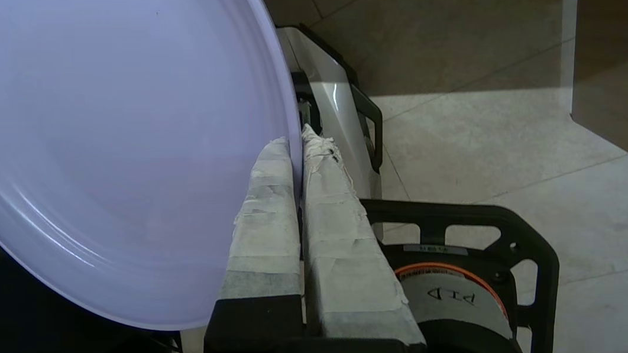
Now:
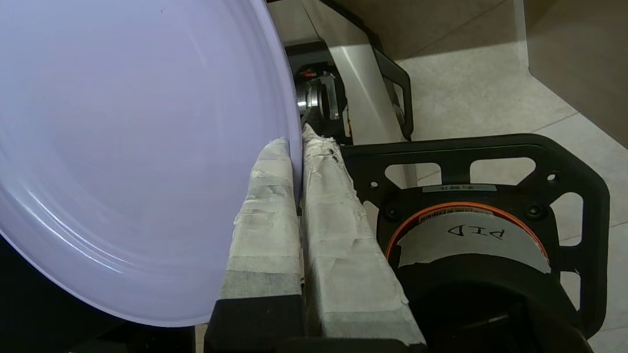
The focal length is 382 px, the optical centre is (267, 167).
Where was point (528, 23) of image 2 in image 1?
[576, 72]
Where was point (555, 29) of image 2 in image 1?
[617, 82]
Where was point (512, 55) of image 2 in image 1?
[552, 101]
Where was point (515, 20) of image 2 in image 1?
[561, 66]
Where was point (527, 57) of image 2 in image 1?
[570, 104]
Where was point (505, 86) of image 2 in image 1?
[543, 128]
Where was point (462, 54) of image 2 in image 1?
[505, 94]
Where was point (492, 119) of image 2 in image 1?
[525, 159]
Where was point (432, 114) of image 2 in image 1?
[467, 149]
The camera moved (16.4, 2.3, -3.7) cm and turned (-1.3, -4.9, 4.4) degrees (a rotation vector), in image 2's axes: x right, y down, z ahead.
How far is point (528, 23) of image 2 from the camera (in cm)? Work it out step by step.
In image 1: (576, 72)
Lens distortion: small
Without the rotation = (576, 72) rotated by (1.3, 4.9, -4.4) degrees = (627, 28)
Parallax in x = 627 - 528 = 99 px
Pixels from centre = 627 - 267 = 360 px
Depth = (focal length * move right - pixels from centre * move ahead) / parallax = (382 * 16.4 - 360 * (-3.7)) / 99 = (6264.8 - (-1332)) / 99 = 7596.8 / 99 = 76.7 cm
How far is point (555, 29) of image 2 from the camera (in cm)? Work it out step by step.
In image 1: (617, 82)
Lens distortion: small
Without the rotation = (617, 82) rotated by (1.3, 4.9, -4.4) degrees = (676, 34)
Parallax in x = 676 - 555 = 121 px
Pixels from centre = 676 - 267 = 409 px
Depth = (focal length * move right - pixels from centre * move ahead) / parallax = (382 * 16.4 - 409 * (-3.7)) / 121 = (6264.8 - (-1513.3)) / 121 = 7778.1 / 121 = 64.3 cm
